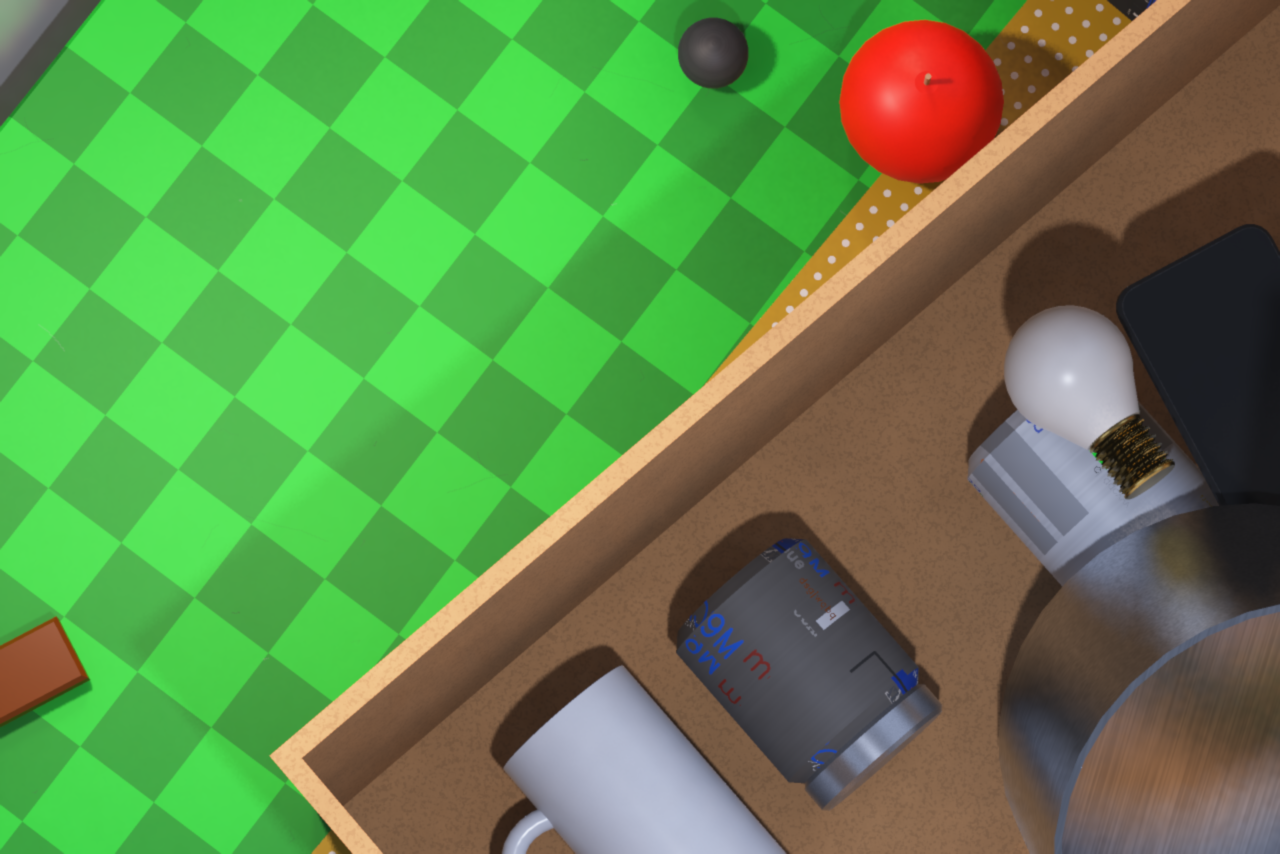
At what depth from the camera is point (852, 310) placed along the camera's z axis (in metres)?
1.657

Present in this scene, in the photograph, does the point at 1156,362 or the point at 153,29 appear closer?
the point at 1156,362

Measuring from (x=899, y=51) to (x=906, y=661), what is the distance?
260 mm

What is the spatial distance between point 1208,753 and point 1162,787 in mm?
24

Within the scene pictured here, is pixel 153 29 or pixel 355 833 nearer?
pixel 355 833

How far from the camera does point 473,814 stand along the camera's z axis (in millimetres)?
1786

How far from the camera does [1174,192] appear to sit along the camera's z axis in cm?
183.4

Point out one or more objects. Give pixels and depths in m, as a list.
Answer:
- bulb (1085, 392): 1.693 m

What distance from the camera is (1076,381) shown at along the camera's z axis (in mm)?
1692

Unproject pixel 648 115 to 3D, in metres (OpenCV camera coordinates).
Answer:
(0.004, -0.137, 1.843)

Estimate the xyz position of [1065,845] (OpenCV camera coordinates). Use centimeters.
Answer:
(17.7, 17.4, 174.3)

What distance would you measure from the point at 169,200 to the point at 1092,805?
47.9 cm

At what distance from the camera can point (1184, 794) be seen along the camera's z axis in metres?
1.743

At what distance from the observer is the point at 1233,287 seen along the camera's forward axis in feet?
5.685

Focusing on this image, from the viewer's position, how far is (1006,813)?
1786 mm

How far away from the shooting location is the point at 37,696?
1786 millimetres

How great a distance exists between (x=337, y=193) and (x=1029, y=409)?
0.332 m
